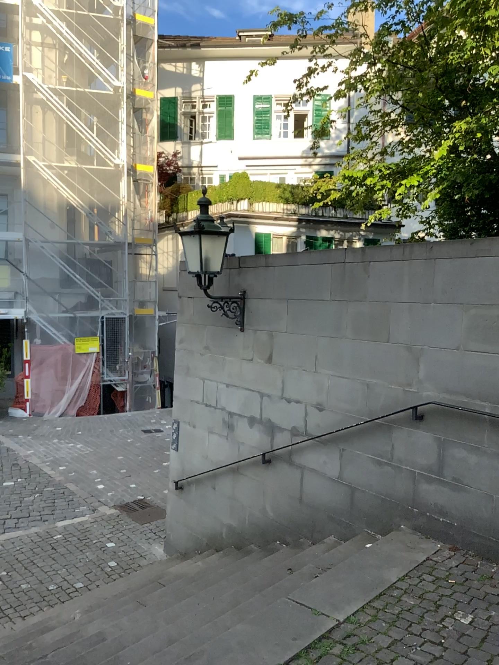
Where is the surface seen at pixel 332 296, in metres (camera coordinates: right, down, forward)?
(0.69, -0.24, 4.58)

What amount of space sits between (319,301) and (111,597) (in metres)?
2.87

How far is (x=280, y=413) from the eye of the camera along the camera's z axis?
5.00 metres

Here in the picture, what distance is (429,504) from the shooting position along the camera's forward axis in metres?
3.79

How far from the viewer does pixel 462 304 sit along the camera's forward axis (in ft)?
11.9

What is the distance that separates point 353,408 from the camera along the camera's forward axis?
4.38 m

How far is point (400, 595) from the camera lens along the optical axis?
3105 mm

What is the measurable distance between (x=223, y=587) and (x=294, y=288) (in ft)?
8.11

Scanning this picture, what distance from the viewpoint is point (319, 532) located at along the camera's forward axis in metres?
4.48

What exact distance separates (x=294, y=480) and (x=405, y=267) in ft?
6.69

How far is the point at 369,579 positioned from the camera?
3.30 m

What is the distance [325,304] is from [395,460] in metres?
1.37

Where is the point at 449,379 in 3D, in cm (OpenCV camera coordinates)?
(134, 36, 371)

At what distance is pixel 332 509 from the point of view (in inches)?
175

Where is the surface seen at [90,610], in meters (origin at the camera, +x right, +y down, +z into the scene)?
(-1.23, 2.23, 4.35)

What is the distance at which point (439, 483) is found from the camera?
12.3 feet
